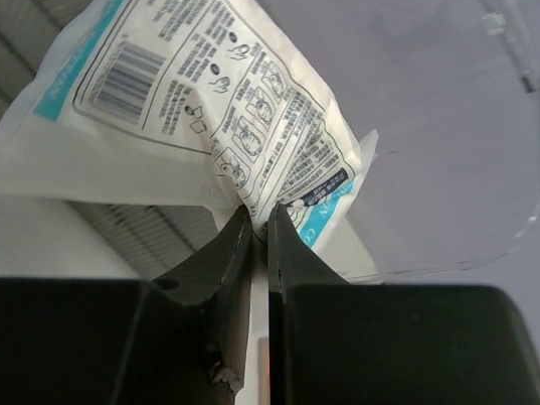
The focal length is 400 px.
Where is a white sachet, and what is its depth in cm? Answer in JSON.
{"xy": [188, 94], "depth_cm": 10.8}
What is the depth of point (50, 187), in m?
0.12
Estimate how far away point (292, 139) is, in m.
0.13
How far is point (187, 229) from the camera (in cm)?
28.4
